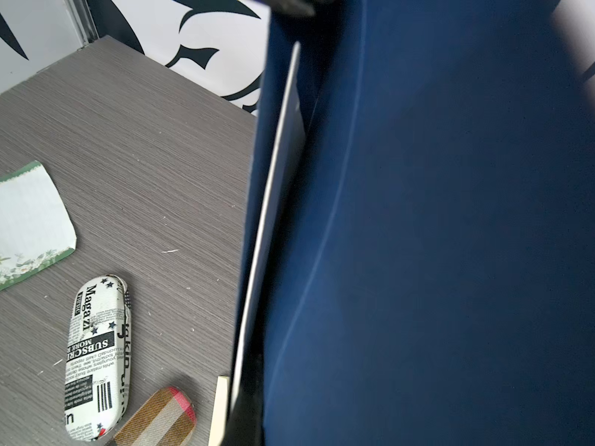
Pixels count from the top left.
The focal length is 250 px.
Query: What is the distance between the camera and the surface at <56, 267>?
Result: 11.9 inches
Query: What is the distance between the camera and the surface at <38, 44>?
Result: 18.3 inches
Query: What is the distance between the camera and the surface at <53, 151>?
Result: 14.8 inches
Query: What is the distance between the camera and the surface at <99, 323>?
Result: 10.3 inches
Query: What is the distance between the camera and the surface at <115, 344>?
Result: 10.1 inches
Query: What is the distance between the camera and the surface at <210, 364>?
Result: 12.0 inches
